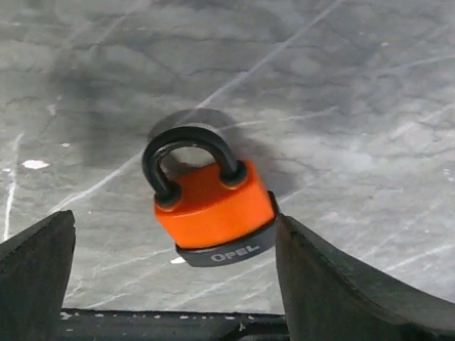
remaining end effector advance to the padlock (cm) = 1
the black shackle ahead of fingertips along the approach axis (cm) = 2
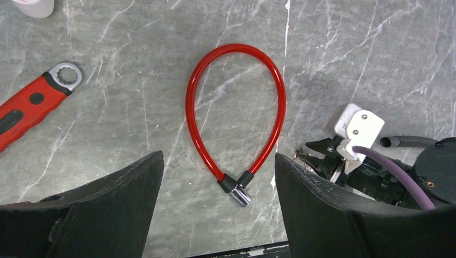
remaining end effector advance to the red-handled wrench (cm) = 9
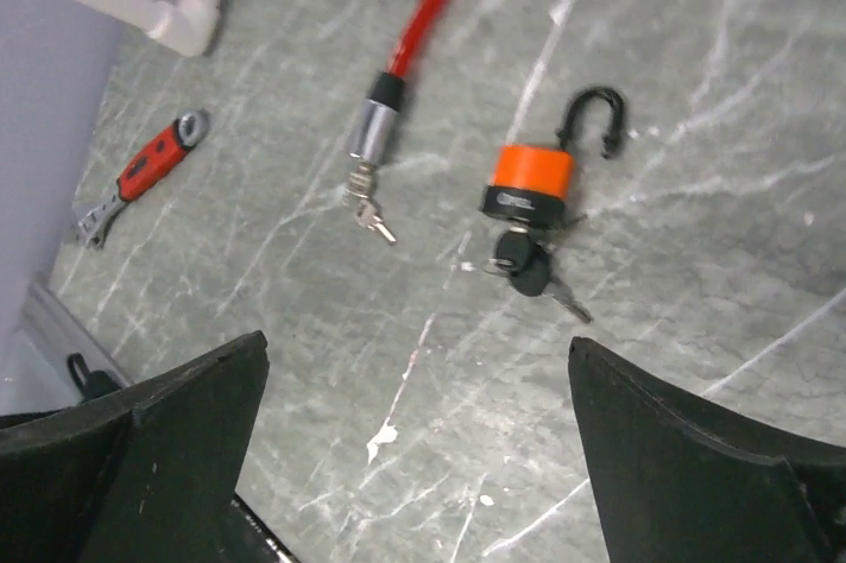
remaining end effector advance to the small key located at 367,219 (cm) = 19
